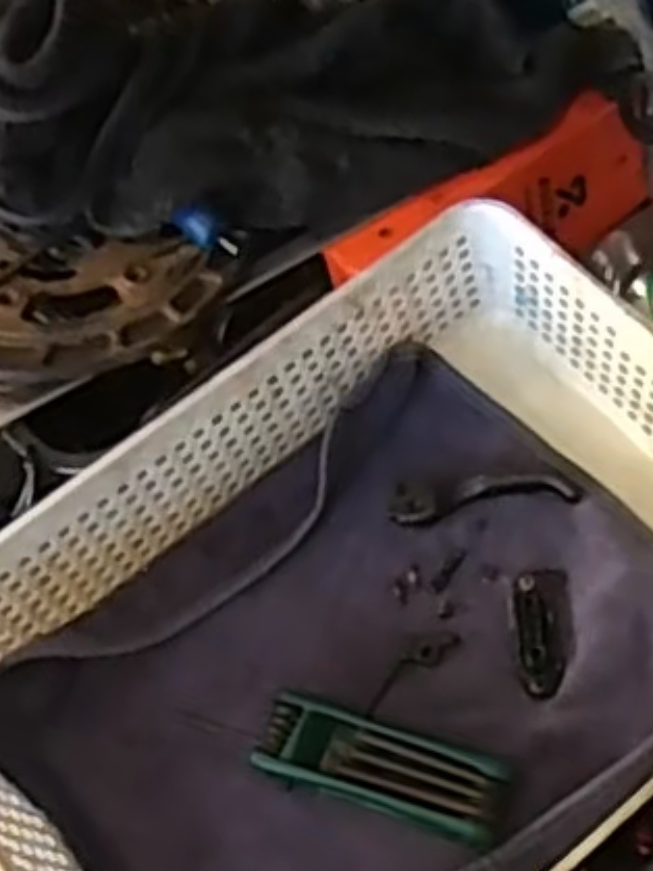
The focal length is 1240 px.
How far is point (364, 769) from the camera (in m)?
0.51
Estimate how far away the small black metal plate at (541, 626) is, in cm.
54.4
